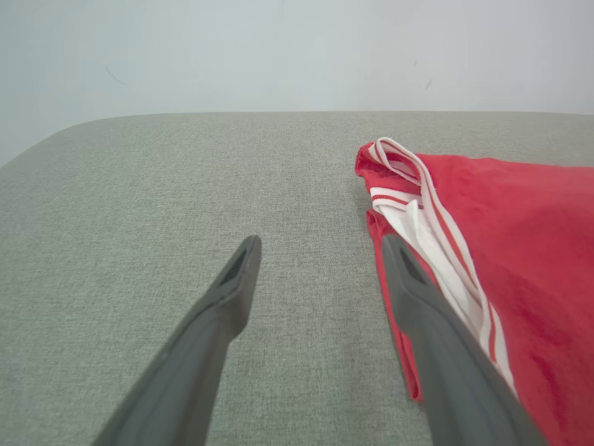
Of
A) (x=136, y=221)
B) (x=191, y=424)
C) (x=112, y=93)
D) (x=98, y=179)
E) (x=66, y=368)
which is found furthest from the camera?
(x=112, y=93)

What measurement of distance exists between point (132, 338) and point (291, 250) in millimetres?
104

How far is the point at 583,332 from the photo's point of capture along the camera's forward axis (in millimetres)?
122

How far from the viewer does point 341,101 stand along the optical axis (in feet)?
1.97

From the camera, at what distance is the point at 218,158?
0.30 metres

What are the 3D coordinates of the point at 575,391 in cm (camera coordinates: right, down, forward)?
(11.9, 7.2, 11.2)

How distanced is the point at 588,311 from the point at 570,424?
5.3cm

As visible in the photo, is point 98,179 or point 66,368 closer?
point 66,368

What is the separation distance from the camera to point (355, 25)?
529 millimetres

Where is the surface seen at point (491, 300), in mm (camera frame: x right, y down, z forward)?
(96, 38, 139)

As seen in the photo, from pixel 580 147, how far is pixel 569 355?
11.64 inches

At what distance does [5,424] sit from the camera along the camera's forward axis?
0.14 metres

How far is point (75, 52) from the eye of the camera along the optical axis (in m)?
0.56

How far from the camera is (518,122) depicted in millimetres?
360

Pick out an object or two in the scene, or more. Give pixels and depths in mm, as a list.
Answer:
- garment [559,266]: 148 mm

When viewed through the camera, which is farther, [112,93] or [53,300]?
[112,93]

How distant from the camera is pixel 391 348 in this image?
152 millimetres

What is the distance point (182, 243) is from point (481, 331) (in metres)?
0.19
